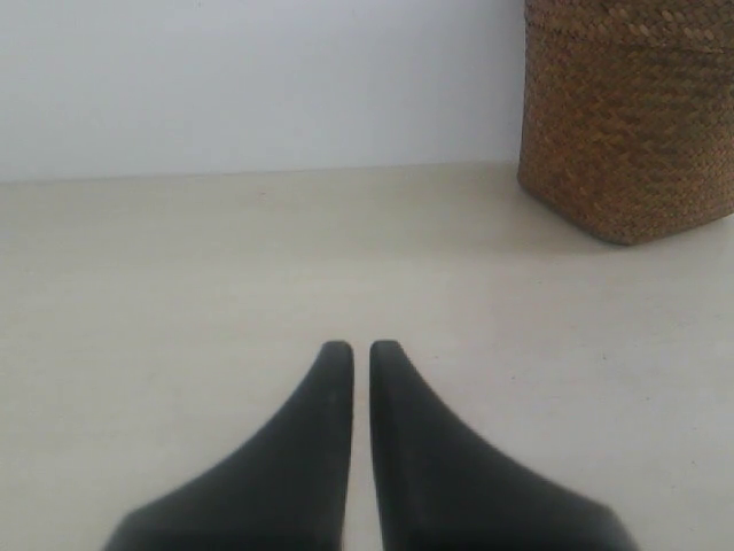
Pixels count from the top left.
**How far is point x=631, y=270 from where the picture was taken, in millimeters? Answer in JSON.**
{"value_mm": 482}

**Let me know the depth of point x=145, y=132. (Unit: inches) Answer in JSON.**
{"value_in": 25.2}

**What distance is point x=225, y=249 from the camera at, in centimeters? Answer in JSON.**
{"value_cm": 52.6}

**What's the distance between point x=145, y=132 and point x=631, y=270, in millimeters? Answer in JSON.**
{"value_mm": 521}

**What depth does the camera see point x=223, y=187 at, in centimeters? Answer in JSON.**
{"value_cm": 63.8}

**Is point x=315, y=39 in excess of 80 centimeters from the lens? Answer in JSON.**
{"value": false}

